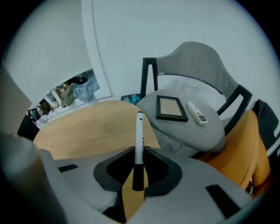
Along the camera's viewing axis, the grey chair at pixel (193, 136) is 17.7 centimeters out.
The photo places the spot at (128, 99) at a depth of 67.5 centimeters.
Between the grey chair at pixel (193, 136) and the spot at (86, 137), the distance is 39.4 centimeters.
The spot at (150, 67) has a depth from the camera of 60.1 centimeters.
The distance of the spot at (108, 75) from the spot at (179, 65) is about 62.6 centimeters.
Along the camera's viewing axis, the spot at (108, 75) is 57.5 centimeters out.
